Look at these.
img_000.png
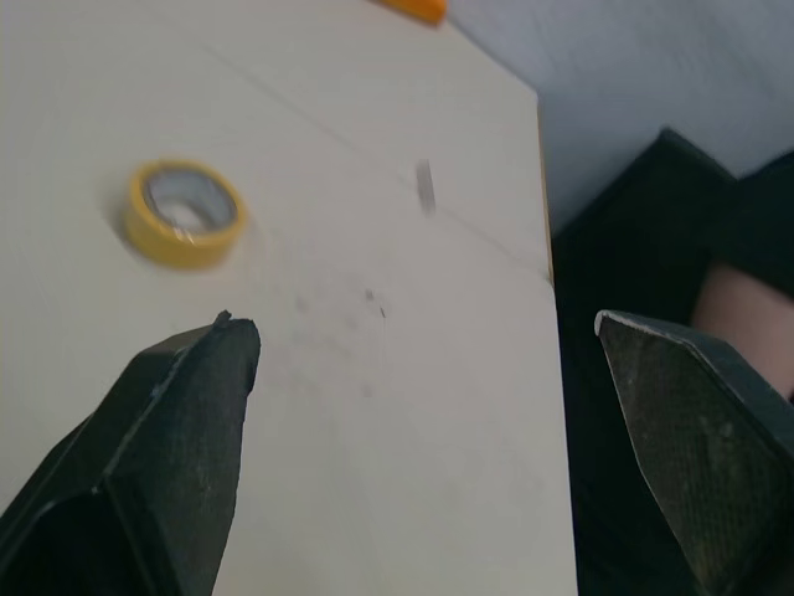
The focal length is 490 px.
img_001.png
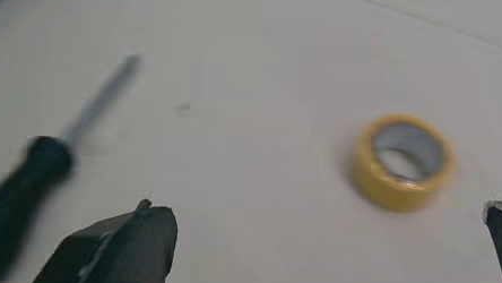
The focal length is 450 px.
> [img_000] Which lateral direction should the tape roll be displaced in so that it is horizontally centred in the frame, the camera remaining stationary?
Right
